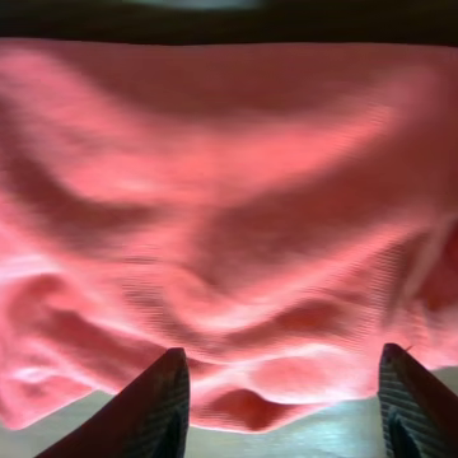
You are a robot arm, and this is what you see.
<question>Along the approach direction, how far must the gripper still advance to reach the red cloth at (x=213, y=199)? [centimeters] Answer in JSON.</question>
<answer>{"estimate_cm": 2.3}</answer>
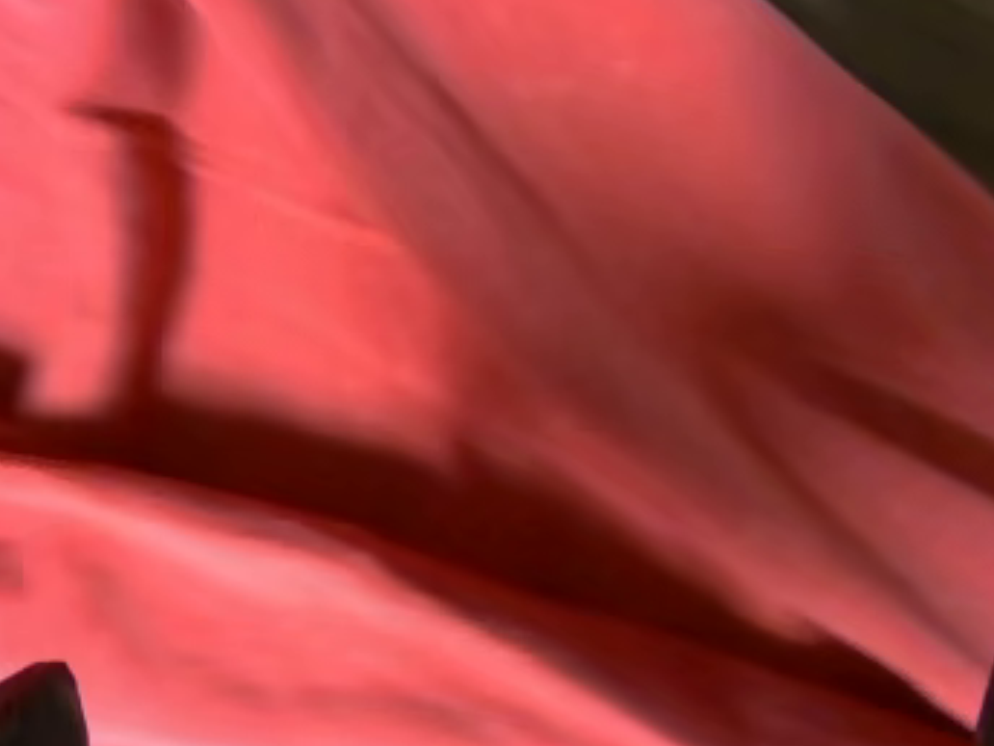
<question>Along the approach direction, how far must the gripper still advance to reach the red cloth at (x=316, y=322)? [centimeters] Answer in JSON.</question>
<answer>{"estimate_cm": 10.3}</answer>
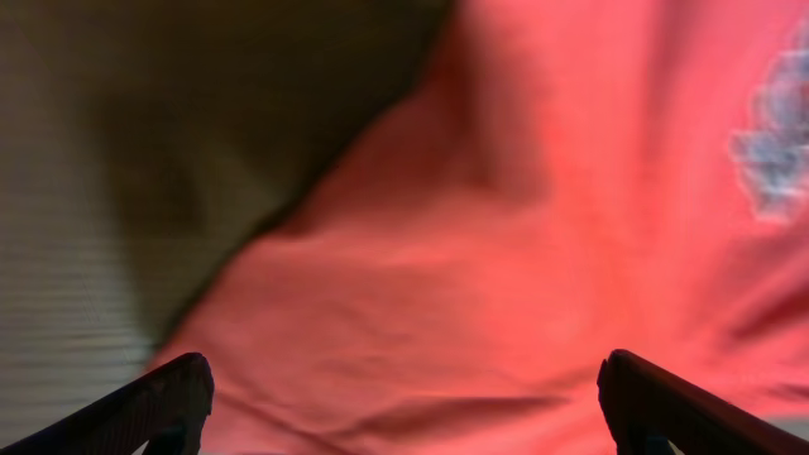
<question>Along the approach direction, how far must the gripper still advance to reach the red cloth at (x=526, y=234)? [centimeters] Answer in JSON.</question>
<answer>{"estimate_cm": 7.7}</answer>
